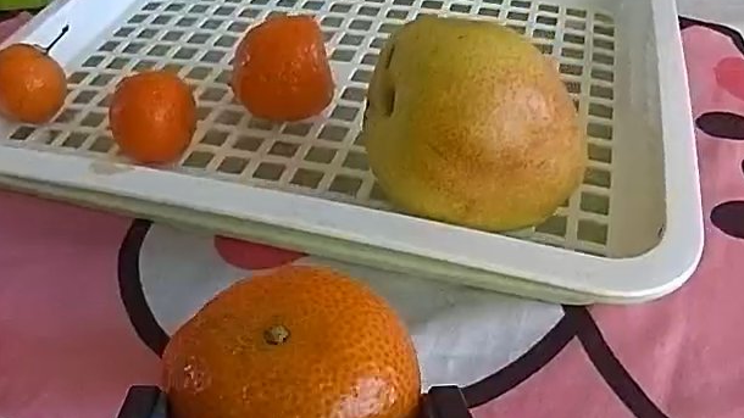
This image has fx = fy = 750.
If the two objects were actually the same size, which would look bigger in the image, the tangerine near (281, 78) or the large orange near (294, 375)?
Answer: the large orange
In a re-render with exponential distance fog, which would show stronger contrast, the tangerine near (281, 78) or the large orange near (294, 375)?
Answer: the large orange
